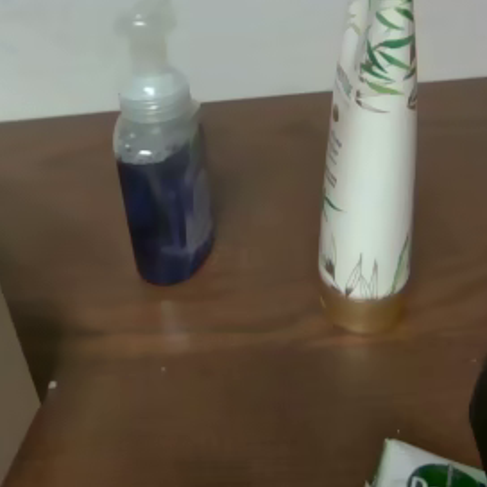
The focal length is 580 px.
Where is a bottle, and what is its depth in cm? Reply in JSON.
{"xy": [160, 149], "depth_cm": 32.6}
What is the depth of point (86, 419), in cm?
29.2
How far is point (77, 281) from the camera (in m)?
0.38
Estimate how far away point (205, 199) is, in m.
0.37
